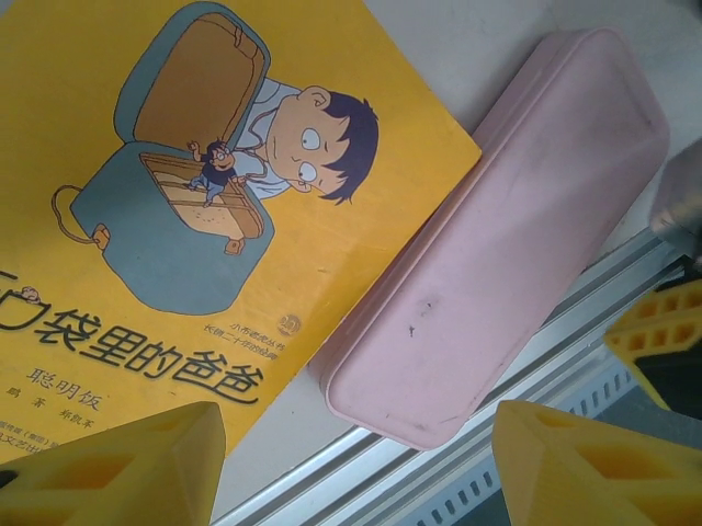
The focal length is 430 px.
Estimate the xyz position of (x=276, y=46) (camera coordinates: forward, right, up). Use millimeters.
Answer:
(138, -24, 70)

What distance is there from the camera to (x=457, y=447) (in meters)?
0.27

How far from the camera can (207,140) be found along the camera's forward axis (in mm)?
140

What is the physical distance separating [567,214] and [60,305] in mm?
207

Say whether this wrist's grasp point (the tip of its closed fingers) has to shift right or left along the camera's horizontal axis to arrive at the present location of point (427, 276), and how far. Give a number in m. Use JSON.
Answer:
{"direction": "right", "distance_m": 0.030}

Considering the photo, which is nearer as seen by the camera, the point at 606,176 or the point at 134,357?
the point at 134,357

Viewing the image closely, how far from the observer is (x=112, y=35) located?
122mm

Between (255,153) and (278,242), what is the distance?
0.108 ft

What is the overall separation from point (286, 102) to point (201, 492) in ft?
0.38

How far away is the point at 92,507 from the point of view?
0.06 m

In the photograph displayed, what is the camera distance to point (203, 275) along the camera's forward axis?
0.509 feet

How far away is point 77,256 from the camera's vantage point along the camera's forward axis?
13.9cm

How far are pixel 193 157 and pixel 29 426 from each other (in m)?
0.11

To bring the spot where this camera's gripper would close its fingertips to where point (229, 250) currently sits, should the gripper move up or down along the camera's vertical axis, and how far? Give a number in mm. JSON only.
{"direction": "up", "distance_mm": 39}

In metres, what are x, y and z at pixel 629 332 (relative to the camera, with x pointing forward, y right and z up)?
(0.211, 0.137, -0.035)

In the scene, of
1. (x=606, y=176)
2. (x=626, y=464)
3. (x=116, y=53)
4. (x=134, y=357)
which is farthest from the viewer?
(x=606, y=176)

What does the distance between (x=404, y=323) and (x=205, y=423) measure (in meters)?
0.11

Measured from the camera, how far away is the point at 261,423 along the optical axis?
0.21 meters

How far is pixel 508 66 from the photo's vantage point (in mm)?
191

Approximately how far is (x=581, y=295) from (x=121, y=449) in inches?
10.67

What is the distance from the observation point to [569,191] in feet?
0.63

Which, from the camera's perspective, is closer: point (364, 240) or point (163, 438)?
point (163, 438)

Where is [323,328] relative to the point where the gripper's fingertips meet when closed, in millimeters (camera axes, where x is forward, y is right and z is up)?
(86, -13, 7)

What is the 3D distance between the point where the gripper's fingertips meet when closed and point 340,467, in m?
0.17

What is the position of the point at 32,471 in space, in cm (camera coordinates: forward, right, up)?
(6.4, -4.8, -3.2)

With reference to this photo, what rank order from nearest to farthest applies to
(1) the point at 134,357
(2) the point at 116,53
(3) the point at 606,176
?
1. (2) the point at 116,53
2. (1) the point at 134,357
3. (3) the point at 606,176

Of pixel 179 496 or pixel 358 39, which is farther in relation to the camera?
pixel 358 39
